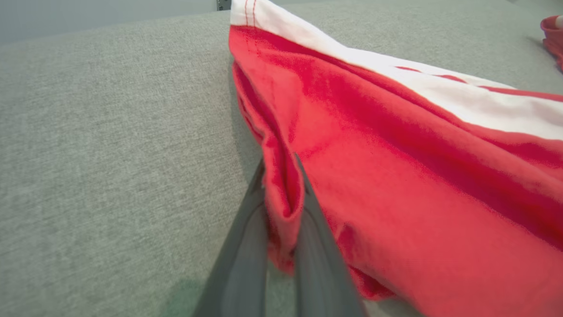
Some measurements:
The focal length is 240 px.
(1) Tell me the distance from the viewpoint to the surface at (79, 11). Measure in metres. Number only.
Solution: 0.343
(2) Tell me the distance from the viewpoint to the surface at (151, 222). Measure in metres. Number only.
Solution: 0.099
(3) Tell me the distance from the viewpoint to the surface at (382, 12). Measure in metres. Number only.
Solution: 0.252
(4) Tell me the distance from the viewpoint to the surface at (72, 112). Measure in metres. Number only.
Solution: 0.119
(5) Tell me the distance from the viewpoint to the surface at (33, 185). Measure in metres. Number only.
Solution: 0.097
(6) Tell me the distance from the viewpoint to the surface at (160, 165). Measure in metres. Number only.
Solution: 0.112
